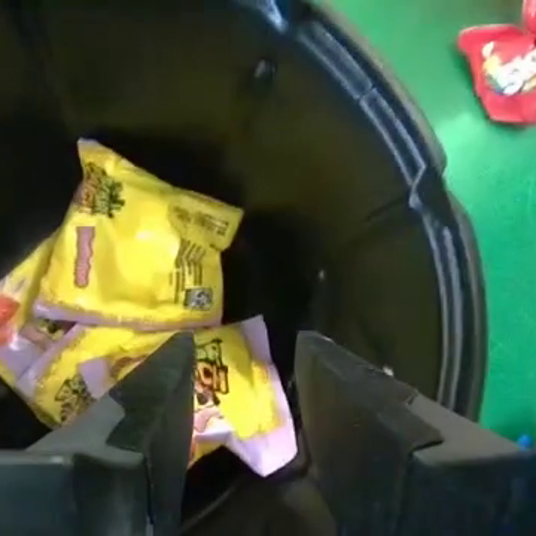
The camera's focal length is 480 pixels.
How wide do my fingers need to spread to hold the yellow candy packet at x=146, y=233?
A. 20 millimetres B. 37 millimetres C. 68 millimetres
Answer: C
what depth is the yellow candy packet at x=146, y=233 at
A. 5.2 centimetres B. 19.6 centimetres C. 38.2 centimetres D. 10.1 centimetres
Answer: B
